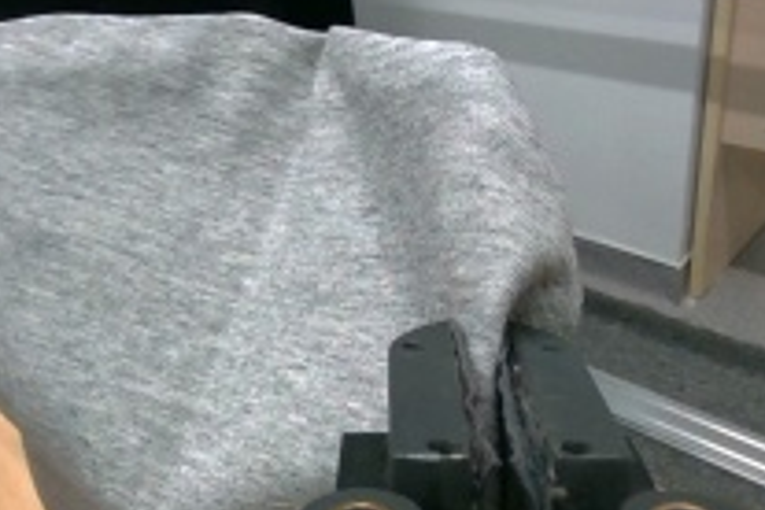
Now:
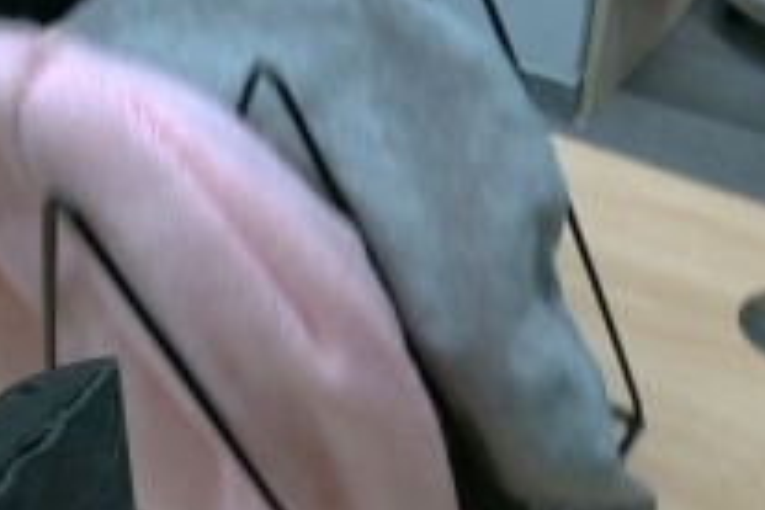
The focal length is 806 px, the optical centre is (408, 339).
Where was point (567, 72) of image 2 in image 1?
[672, 255]
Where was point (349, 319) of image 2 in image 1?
out of view
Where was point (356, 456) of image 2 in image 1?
out of view
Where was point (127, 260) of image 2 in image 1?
out of view
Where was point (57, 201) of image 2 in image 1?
out of view
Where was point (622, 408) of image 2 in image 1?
out of view
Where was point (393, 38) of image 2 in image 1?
out of view
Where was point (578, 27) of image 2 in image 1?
[681, 213]
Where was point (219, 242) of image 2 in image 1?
out of view
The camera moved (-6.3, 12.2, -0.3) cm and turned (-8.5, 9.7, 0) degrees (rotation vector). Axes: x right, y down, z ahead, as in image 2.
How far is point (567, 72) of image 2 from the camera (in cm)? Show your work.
In image 1: (672, 255)
Lens distortion: small
Without the rotation = (672, 255) rotated by (8.5, -9.7, 0) degrees = (532, 137)
Parallax in y = 137 - 72 = 65 px
Pixels from centre = 137 - 339 = -202 px
Depth = (focal length · move down - pixels from centre · move ahead) / parallax = (806 · 12.2 - (-202) · (-0.3)) / 65 = (9833.2 - 60.6) / 65 = 9772.6 / 65 = 150.3 cm
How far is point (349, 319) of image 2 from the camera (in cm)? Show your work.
In image 1: out of view, so can't triangulate
Depth ≈ 17.3 cm
